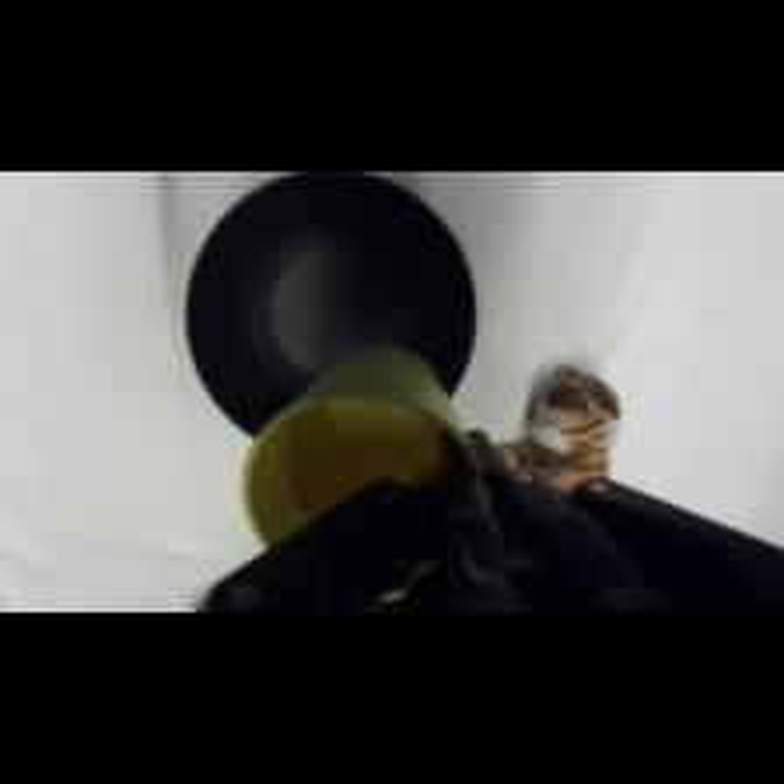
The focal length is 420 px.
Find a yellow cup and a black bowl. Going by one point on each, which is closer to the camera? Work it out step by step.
Yellow cup: pixel (351, 453), depth ≈ 20.2 cm
Black bowl: pixel (323, 299), depth ≈ 30.9 cm
Comparison: 20.2 < 30.9
Closer: yellow cup
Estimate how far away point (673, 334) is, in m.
0.351
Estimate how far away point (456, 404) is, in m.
0.347
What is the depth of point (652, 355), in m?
0.354
